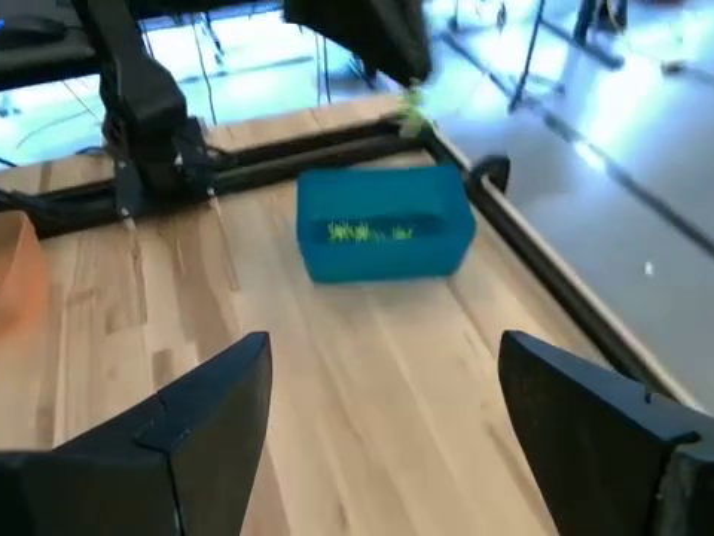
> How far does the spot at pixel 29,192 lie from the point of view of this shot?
approx. 64.7 cm
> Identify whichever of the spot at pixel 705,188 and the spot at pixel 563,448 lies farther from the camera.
the spot at pixel 705,188
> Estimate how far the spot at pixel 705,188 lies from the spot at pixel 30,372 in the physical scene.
approx. 239.7 cm
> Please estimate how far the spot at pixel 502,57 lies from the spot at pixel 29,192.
approx. 282.6 cm
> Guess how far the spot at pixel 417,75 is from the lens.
approx. 20.4 cm
